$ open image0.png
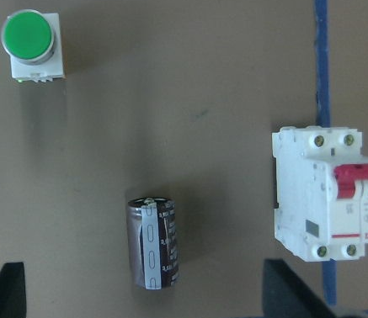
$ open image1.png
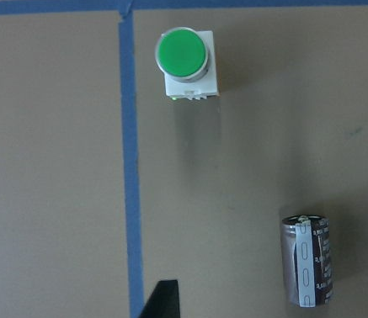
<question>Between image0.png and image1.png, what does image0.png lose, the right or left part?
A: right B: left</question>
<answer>B</answer>
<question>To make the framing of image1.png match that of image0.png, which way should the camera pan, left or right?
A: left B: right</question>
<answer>B</answer>
